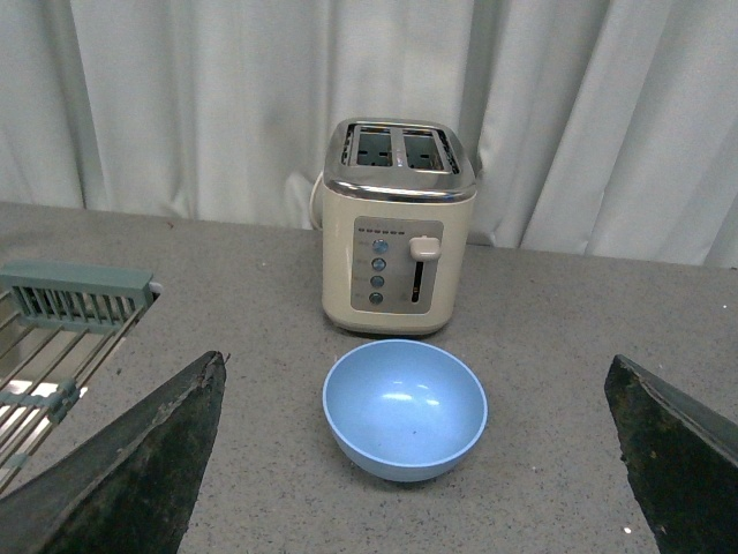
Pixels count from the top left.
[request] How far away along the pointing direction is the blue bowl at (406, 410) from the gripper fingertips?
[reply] 23.6 centimeters
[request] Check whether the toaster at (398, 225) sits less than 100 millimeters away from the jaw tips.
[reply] no
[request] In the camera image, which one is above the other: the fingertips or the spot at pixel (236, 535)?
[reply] the fingertips
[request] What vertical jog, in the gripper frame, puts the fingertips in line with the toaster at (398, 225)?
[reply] down: 10.1 centimeters
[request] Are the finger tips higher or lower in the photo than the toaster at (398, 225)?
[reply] lower
